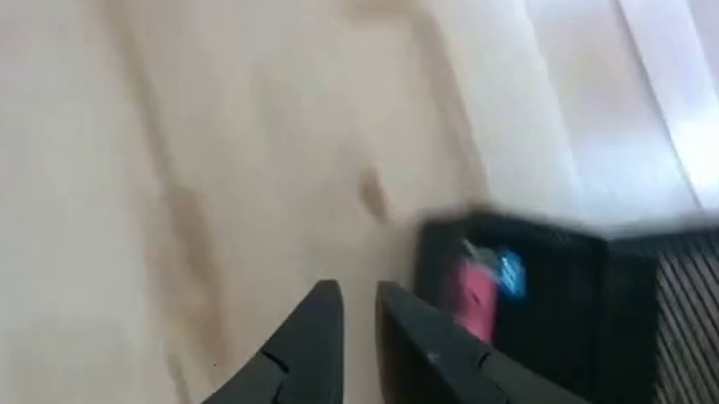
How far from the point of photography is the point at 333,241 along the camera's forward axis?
0.192 m

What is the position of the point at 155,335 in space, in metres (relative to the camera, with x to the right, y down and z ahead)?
(-0.066, 0.043, 0.167)

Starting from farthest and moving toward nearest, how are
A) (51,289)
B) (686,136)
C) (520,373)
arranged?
(686,136) → (51,289) → (520,373)

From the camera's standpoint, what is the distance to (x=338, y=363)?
73 millimetres

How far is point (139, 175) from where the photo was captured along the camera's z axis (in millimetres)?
174

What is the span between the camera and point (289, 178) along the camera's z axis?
0.190m

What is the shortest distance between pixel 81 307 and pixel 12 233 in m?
0.032

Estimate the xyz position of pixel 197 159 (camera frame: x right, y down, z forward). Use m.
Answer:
(-0.056, -0.015, 0.181)

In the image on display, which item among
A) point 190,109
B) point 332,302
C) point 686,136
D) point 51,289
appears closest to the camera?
point 332,302

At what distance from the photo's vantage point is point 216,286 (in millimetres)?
176

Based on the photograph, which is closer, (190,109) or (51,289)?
(51,289)

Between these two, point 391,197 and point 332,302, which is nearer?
point 332,302

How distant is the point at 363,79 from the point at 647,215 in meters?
0.135

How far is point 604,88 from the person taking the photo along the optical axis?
242 millimetres

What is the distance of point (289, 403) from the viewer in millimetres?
61

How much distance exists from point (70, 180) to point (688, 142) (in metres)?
0.255

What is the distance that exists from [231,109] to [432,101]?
78 millimetres

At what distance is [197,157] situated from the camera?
0.181 m

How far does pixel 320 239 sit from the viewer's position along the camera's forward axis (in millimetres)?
190

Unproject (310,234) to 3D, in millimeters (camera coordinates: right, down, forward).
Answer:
(-18, 12, 189)

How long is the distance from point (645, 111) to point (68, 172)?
0.235 m

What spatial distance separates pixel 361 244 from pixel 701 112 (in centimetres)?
17.6

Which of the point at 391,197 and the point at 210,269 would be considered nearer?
the point at 210,269
